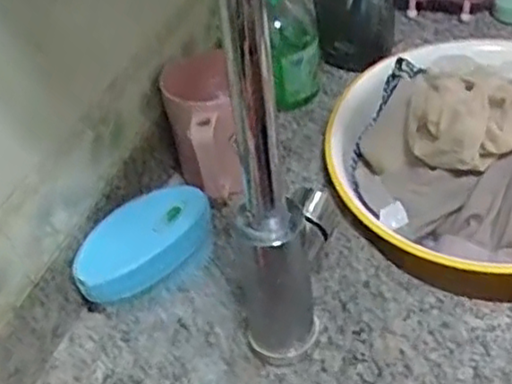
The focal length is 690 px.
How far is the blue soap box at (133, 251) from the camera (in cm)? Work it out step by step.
Edge pixels: (76, 285), (208, 200)
Actual span ≈ 12.0 cm
Span in the image = sqrt((208 - 76)^2 + (285 - 200)^2) = 157 px
Depth = focal length * actual span / span in the image = 690 * 12.0 / 157 = 52.7 cm
